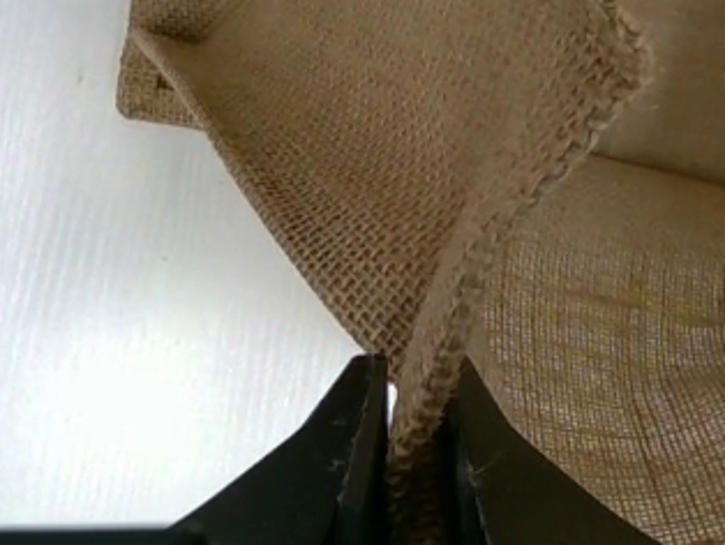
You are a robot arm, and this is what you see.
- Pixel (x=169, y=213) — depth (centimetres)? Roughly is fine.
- 32 centimetres
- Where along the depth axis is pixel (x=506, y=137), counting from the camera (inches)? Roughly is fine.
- 5 inches
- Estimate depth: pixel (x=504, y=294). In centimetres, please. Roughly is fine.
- 30 centimetres
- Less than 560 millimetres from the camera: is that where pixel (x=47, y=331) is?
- yes
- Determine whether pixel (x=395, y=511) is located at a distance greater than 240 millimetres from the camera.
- no
